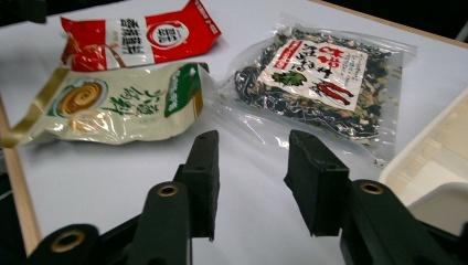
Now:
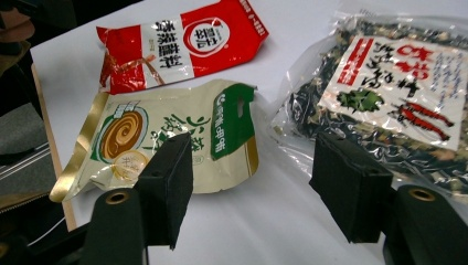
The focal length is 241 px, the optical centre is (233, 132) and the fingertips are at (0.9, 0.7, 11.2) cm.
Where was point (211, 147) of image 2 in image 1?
[165, 109]
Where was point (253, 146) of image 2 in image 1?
[199, 98]
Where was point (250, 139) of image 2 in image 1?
[197, 93]
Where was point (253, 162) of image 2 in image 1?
[198, 108]
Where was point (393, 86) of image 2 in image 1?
[314, 71]
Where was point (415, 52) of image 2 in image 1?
[331, 51]
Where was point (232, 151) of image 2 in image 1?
[182, 107]
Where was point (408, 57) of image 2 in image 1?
[326, 54]
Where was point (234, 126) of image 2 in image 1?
[185, 90]
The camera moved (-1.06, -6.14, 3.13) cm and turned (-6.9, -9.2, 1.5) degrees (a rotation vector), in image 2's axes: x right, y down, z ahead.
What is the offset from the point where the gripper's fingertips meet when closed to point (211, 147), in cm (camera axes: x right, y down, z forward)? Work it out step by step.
Match in image 1: (165, 109)
Lens distortion: small
With the camera's turn undone = (165, 109) rotated by (6.9, 9.2, -1.5) degrees = (204, 82)
Parallax in y = 82 - 147 = -65 px
Pixels from centre = 82 - 132 = -50 px
Depth = (focal length · move down - pixels from centre · move ahead) / parallax = (241 · (-6.14) - (-50) · 3.13) / (-65) = (-1479.74 - (-156.5)) / (-65) = -1323.24 / (-65) = 20.4 cm
Right of the camera = (x - centre x) · depth / focal length = (211 - 233) · 20.4 / 241 = -1.9 cm
Down from the camera = (y - centre y) · depth / focal length = (147 - 132) · 20.4 / 241 = 1.3 cm
Offset = (right, down, depth) - fingertips = (-1.9, 1.3, 20.4) - (0.9, 0.7, 11.2) = (-2.8, 0.6, 9.2) cm
Between the fingers? no
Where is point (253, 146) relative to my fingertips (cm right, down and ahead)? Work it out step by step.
Match in image 1: (199, 98)
Lens distortion: small
With the camera's turn undone = (199, 98) rotated by (6.9, 9.2, -1.5) degrees = (236, 69)
Parallax in y = 69 - 146 = -77 px
Pixels from centre = 69 - 132 = -63 px
Depth = (focal length · move down - pixels from centre · move ahead) / parallax = (241 · (-6.14) - (-63) · 3.13) / (-77) = (-1479.74 - (-197.19)) / (-77) = -1282.55 / (-77) = 16.7 cm
Right of the camera = (x - centre x) · depth / focal length = (253 - 233) · 16.7 / 241 = 1.4 cm
Down from the camera = (y - centre y) · depth / focal length = (146 - 132) · 16.7 / 241 = 1.0 cm
Offset = (right, down, depth) - fingertips = (1.4, 1.0, 16.7) - (0.9, 0.7, 11.2) = (0.5, 0.3, 5.5) cm
Between the fingers? no
